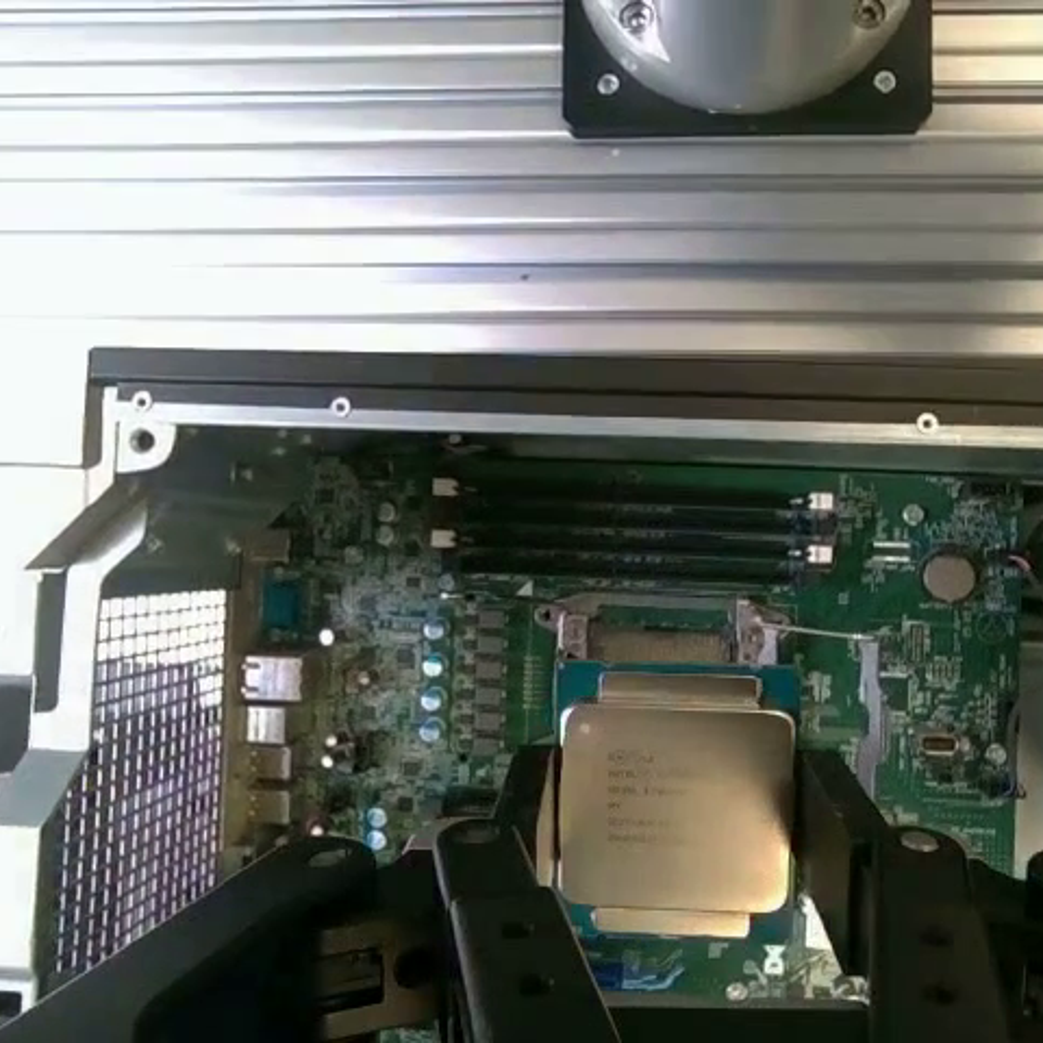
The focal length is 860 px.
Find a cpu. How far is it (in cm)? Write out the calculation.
Pixel: (676, 809)
Edge pixels: (671, 908), (679, 709)
Apparent span = sqrt((679 - 671)^2 + (908 - 709)^2) = 199 px
True span ≈ 3.2 cm
Depth = focal length * true span / apparent span = 860 * 3.2 / 199 = 13.8 cm
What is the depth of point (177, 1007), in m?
0.073
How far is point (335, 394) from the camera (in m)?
0.207
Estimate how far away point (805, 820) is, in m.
0.132
